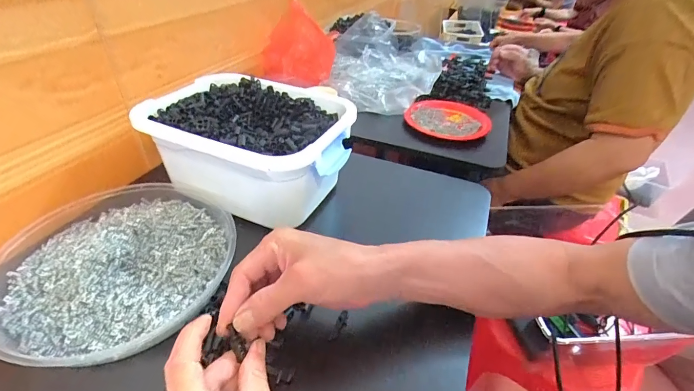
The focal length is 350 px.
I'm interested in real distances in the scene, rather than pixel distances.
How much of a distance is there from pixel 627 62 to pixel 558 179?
224mm

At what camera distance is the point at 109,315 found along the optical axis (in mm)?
326

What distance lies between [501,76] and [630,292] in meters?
0.769

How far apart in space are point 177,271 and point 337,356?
0.186m

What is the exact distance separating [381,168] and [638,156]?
0.451m

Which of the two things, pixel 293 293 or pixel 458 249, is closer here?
pixel 293 293

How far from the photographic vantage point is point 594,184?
672 mm

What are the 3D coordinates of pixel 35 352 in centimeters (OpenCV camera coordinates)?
(-27.4, 13.8, 31.1)

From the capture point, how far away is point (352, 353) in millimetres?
350

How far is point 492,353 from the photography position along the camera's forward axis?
662 mm

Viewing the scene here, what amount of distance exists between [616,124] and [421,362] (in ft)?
1.801

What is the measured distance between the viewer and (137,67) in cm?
49.2

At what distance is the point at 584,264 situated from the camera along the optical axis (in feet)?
1.116

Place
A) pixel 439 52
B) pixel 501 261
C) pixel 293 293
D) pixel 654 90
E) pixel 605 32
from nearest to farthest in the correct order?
pixel 293 293, pixel 501 261, pixel 654 90, pixel 605 32, pixel 439 52

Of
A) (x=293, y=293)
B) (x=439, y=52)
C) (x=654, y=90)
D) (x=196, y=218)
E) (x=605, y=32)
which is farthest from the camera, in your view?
(x=439, y=52)

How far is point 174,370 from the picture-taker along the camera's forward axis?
0.210 m

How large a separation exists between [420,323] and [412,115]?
476mm

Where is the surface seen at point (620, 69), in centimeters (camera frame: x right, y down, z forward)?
(45.3, -20.9, 58.4)

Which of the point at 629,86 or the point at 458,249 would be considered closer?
the point at 458,249

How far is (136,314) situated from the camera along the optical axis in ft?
1.072

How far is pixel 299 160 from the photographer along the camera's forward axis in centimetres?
38.1

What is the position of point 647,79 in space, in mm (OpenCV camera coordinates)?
(488, -188, 573)

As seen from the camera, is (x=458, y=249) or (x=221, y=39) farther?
(x=221, y=39)
